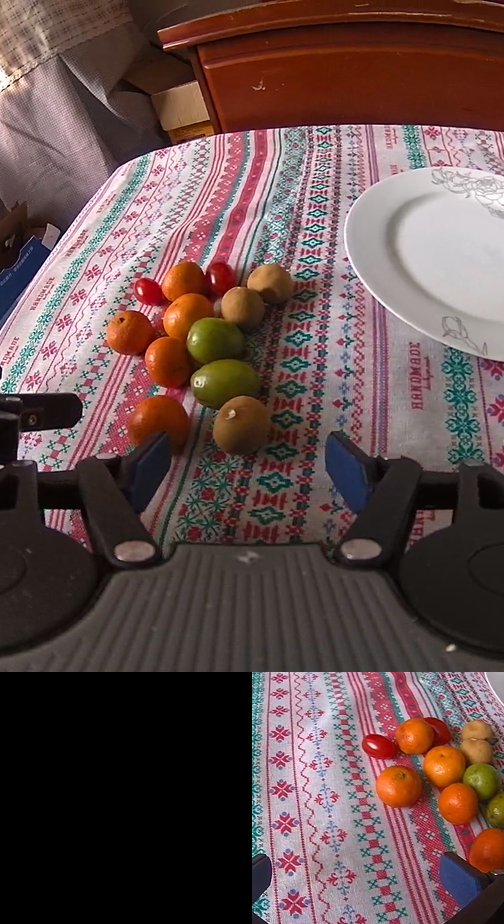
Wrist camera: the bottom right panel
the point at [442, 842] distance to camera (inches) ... 8.1
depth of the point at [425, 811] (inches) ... 8.6
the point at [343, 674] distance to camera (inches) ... 11.6
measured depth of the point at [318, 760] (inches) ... 8.9
